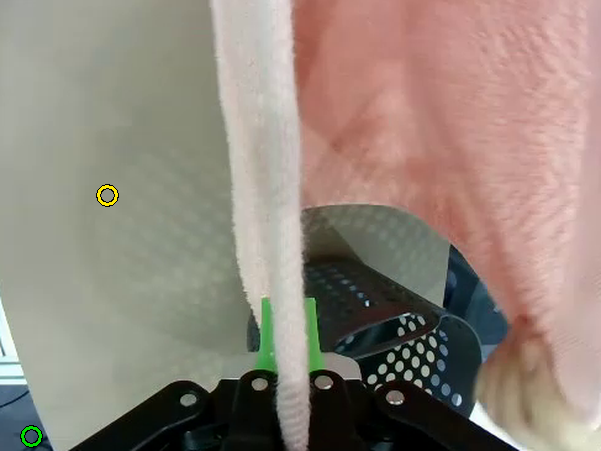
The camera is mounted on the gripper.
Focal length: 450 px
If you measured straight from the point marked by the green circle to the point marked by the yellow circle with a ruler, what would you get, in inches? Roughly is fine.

64

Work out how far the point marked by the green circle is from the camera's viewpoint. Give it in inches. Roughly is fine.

58

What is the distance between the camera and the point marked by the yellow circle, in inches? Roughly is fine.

18

